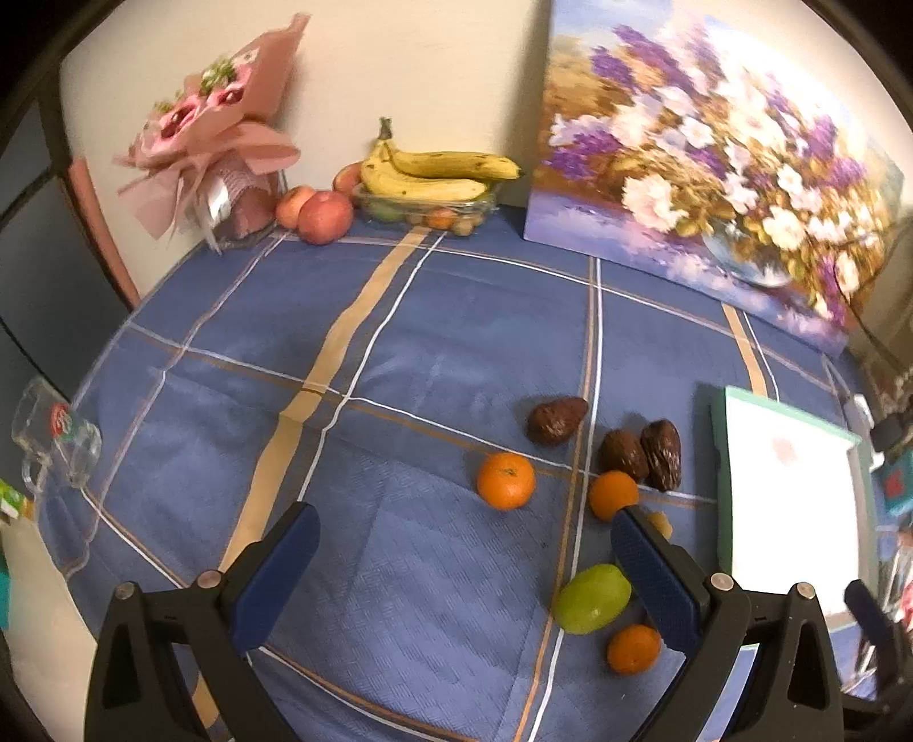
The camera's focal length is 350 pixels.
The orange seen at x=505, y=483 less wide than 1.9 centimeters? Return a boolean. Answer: false
